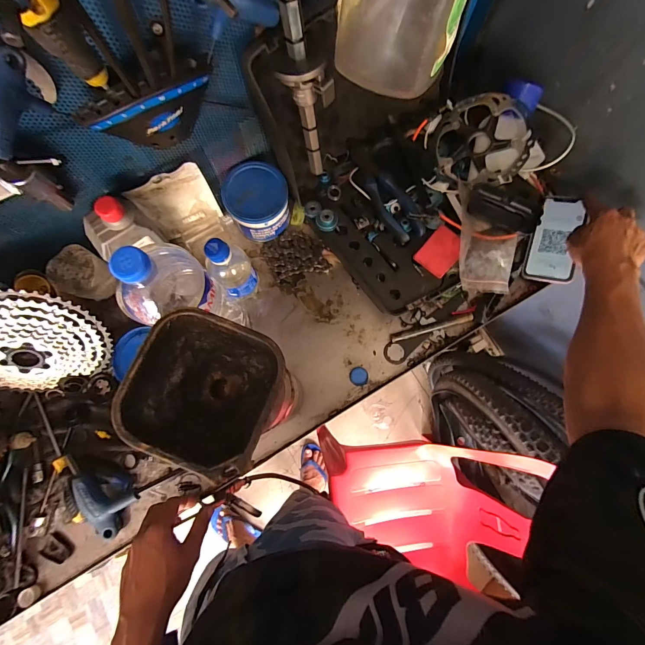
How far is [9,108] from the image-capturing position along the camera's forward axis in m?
0.276

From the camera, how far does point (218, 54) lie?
1.235 ft

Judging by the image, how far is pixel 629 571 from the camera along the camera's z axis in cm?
18.7

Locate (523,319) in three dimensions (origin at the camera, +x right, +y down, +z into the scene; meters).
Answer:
(0.533, -0.009, 0.885)

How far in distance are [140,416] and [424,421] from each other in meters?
1.293

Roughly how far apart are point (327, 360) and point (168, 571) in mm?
347

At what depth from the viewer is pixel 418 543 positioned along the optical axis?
0.921 metres

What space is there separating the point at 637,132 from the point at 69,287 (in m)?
0.874

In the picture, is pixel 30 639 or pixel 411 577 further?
pixel 30 639

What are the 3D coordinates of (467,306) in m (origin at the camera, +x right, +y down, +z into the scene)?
(0.255, -0.028, 0.586)

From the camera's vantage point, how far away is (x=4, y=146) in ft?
0.934

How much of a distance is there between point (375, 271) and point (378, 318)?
0.277 ft

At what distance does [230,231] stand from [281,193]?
0.135 metres

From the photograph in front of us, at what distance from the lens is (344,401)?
1.824 feet

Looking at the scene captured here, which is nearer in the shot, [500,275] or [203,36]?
[203,36]

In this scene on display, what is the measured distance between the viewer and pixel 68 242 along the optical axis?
1.623 ft

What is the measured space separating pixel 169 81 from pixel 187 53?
0.104ft

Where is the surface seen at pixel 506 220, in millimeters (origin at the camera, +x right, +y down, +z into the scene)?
(300, -167, 545)

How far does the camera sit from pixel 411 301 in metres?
0.531

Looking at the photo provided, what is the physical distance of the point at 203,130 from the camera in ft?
1.499

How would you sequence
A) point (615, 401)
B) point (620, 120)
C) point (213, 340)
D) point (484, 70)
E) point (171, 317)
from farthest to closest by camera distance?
point (484, 70) → point (620, 120) → point (615, 401) → point (213, 340) → point (171, 317)

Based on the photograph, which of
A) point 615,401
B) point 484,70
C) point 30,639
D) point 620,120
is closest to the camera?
point 615,401
